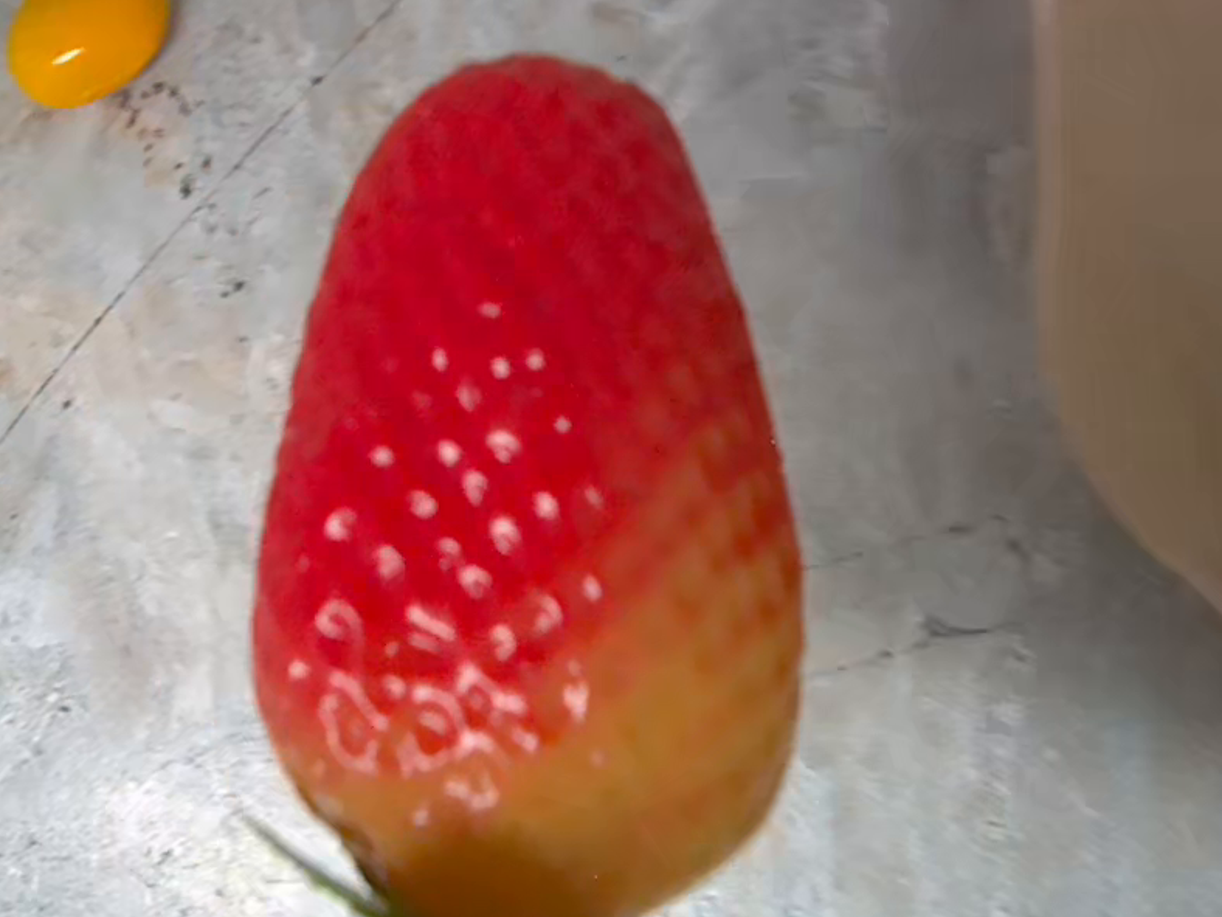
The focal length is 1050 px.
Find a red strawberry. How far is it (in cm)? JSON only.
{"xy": [528, 582], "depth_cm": 6.6}
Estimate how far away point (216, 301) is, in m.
0.24
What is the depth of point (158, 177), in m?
0.24
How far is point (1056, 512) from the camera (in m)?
0.19
